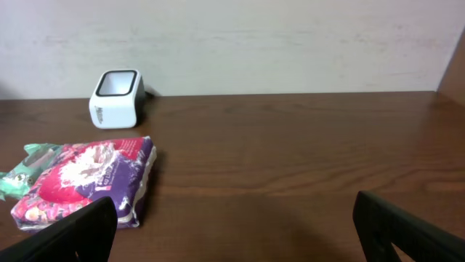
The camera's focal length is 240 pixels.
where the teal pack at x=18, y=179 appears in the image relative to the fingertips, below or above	above
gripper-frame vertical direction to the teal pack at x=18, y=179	down
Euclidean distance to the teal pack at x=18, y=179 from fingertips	32.4 cm
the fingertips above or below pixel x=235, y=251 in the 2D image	above
